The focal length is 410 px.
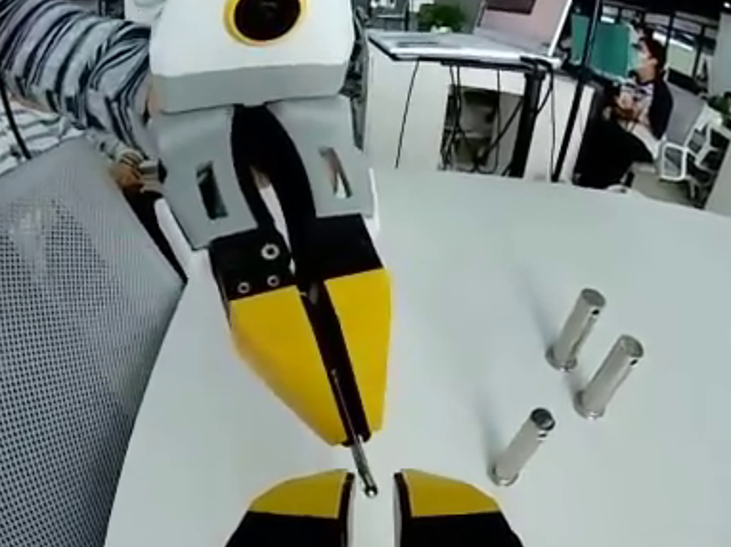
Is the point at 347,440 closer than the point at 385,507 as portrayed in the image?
Yes

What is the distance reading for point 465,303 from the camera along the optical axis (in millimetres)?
329

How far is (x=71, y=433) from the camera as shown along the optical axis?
0.188m

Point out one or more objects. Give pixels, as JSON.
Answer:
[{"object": "thin cotter pin", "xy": [362, 469]}]

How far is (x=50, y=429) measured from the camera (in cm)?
17.3

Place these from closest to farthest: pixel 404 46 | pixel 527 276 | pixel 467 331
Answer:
pixel 467 331 → pixel 527 276 → pixel 404 46

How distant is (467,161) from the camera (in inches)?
101.44

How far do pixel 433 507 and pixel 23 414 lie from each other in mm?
224

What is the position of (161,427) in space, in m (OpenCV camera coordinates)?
(-0.127, 0.095, 0.216)

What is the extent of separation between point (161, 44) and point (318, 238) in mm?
86

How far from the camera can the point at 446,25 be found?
2956 mm

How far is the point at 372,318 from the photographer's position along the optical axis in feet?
0.383

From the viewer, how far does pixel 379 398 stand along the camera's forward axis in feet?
0.362

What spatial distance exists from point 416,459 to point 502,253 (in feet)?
0.796

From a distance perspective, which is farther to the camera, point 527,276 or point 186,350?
point 527,276

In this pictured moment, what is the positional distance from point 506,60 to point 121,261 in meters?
0.545

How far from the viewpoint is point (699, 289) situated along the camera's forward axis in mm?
375

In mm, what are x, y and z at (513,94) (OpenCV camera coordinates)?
(768, -929, 1857)
